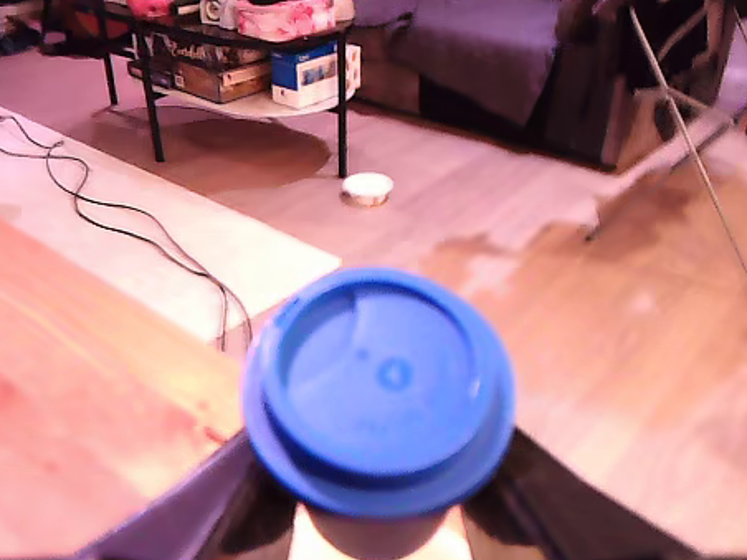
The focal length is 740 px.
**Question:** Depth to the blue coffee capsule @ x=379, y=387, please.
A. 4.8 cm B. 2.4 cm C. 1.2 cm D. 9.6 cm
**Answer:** D. 9.6 cm

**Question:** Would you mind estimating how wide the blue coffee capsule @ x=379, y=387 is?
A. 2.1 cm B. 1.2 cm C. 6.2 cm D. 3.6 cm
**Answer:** D. 3.6 cm

